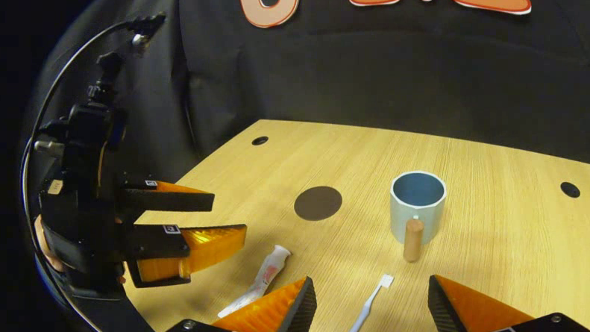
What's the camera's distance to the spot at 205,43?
About 0.660 metres.

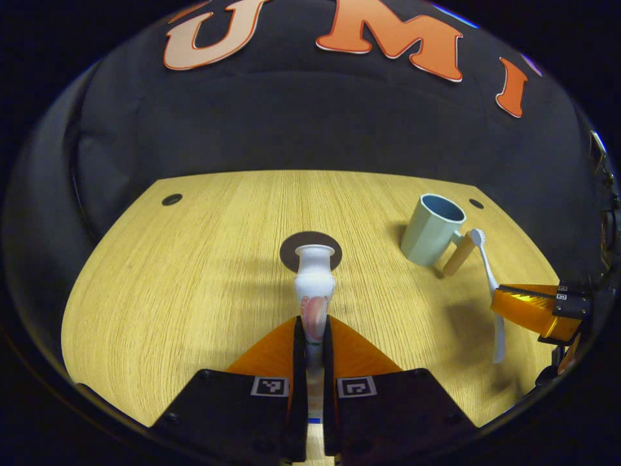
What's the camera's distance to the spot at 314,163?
About 0.559 metres.

